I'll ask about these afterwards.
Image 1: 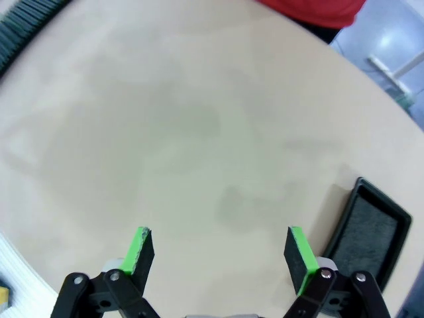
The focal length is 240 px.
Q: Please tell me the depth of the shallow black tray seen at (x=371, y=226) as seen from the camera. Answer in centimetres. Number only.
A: 29.0
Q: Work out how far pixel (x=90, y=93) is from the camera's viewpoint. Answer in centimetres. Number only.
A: 31.8
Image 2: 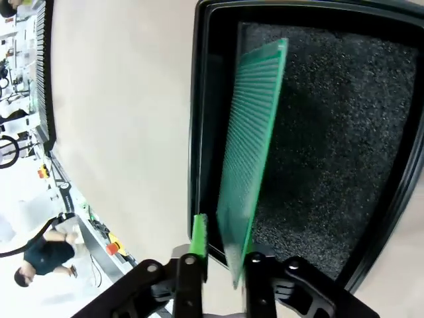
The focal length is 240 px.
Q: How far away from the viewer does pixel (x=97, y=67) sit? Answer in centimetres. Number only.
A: 30.0
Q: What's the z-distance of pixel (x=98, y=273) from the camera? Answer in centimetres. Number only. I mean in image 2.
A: 125.8
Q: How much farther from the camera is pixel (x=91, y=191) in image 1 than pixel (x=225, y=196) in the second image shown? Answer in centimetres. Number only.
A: 14.0
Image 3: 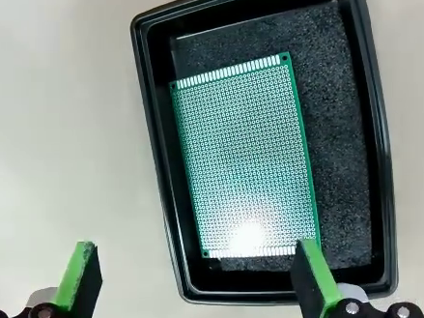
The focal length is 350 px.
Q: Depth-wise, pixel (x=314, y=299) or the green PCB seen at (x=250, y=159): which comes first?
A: pixel (x=314, y=299)
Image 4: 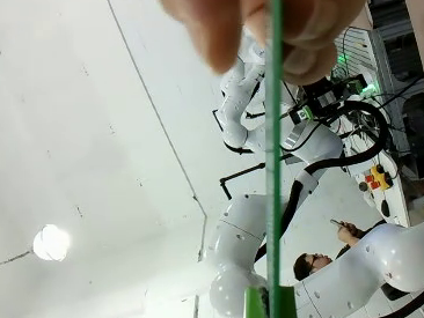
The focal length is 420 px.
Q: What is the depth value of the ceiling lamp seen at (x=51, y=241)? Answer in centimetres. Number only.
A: 342.6
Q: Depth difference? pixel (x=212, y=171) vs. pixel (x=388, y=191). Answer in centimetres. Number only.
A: 332.7
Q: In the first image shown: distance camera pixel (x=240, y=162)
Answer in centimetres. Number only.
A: 30.9
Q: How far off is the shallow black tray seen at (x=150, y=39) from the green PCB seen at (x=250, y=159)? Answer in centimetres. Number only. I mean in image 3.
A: 9.8
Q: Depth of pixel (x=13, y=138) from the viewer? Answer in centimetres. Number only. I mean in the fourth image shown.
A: 518.9
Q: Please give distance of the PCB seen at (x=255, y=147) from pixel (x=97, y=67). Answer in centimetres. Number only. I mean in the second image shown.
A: 30.2
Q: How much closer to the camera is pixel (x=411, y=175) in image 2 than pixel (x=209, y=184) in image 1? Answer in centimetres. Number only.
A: 21.4
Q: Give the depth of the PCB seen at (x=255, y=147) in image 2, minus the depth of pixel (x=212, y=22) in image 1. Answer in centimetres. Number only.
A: -24.1
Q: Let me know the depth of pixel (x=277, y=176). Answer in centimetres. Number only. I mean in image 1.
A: 30.7
